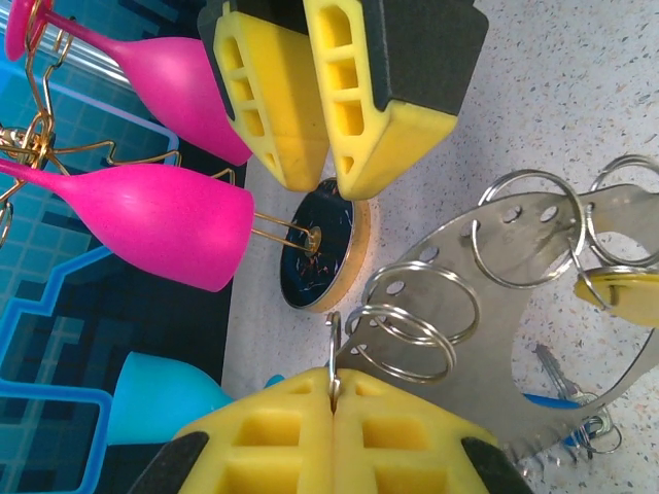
Question: The black gold-rimmed disc at column 316, row 280 left of the gripper?
Answer: Yes.

Question: how far forward along the gripper's axis is the black gold-rimmed disc at column 316, row 280 relative to the finger tips
Answer: 295 millimeters.

